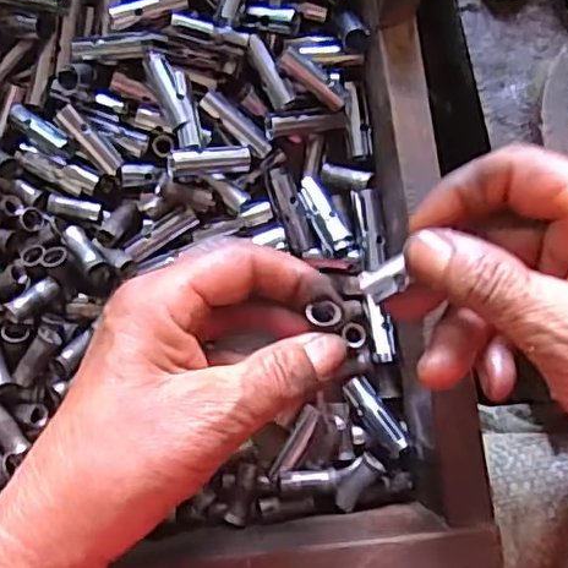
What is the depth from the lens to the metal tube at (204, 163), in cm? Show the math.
Opposite edges: (166, 165), (251, 158)
Real size across the line of sight ≈ 3.9 cm
Size in pixels = √((251 - 166)² + (165 - 158)²) = 85 px
Focal length ≈ 710 px
Distance from the camera = focal length · real size / size in pixels = 710 · 3.9 / 85 = 32.6 cm
